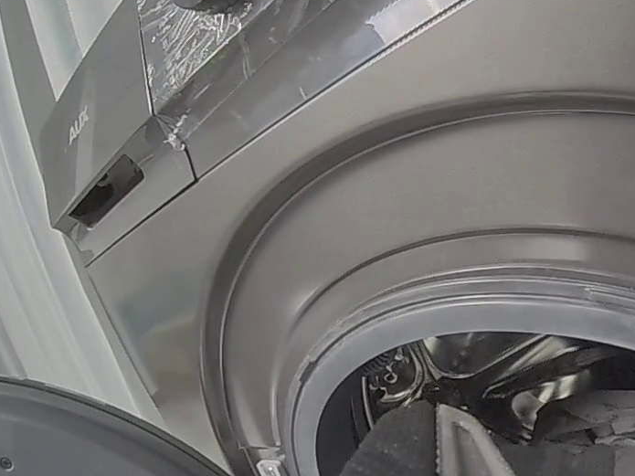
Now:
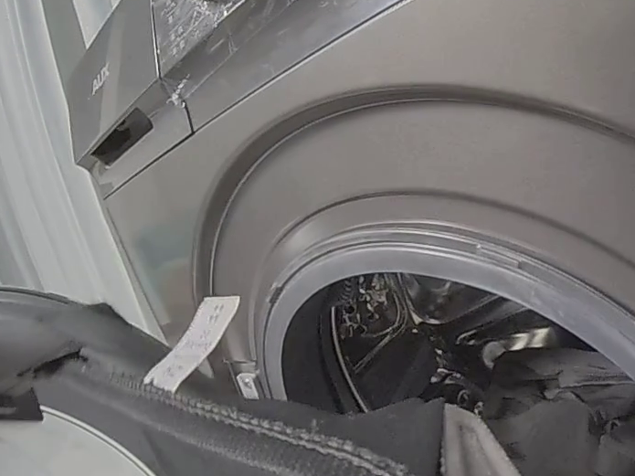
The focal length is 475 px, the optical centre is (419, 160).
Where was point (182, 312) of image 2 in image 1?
[177, 385]
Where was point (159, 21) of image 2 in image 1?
[151, 47]
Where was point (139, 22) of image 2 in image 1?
[120, 60]
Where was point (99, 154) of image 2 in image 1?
[78, 215]
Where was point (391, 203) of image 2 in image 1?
[461, 245]
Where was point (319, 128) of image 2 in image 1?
[363, 161]
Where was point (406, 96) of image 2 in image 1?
[484, 109]
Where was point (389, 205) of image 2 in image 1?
[459, 248]
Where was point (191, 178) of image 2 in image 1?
[194, 235]
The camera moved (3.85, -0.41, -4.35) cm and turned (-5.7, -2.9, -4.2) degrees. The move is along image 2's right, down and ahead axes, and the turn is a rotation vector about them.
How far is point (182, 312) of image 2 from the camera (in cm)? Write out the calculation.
In image 1: (177, 385)
Lens distortion: too large to triangulate
Depth by eye ≈ 37.6 cm
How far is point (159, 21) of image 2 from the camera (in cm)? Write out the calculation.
In image 1: (151, 47)
Lens distortion: too large to triangulate
Depth by eye ≈ 26.8 cm
